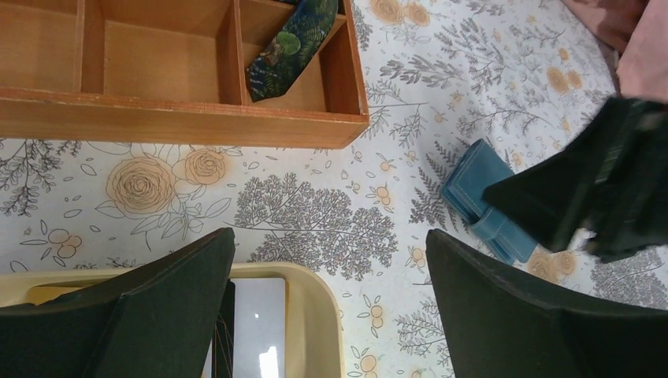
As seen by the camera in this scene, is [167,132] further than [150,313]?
Yes

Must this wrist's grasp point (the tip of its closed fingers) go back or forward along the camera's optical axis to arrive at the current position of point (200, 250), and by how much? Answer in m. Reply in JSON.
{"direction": "back", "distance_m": 0.036}

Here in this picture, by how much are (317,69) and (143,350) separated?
0.254 metres

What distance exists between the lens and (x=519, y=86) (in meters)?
0.405

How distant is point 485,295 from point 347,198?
0.604 ft

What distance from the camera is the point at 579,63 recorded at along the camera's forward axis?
0.477 m

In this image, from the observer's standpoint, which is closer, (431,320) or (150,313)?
(150,313)

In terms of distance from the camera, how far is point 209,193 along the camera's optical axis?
23.1 centimetres

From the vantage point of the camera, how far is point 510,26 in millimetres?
430

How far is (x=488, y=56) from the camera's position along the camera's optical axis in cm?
39.5

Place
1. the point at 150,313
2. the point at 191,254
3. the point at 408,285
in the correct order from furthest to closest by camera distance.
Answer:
the point at 408,285 > the point at 191,254 > the point at 150,313

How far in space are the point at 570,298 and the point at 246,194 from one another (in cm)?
20.4

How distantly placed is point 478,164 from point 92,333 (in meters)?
0.308

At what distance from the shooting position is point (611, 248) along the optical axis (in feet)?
0.643

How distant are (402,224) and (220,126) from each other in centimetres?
16.4

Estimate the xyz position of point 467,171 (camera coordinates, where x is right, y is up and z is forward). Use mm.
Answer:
(117, 19, 301)

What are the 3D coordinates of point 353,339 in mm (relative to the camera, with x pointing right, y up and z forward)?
(13, -106, 245)

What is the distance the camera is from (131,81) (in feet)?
0.740

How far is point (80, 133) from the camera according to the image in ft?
0.653

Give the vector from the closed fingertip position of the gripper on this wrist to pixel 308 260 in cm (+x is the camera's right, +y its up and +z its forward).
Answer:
(-1.8, -3.0, 9.7)

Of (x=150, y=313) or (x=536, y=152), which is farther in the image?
(x=536, y=152)

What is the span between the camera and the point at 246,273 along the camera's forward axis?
0.680 ft

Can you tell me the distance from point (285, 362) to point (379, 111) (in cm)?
21.7

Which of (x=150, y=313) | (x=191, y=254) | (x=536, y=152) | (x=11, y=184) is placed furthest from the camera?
(x=536, y=152)

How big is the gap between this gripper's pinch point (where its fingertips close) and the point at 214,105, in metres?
0.109

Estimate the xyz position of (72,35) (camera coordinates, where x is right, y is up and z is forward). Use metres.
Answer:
(-0.171, 0.103, 0.218)

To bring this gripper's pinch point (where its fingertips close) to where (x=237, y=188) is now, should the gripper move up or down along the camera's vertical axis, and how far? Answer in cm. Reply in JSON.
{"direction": "up", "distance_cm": 2.2}
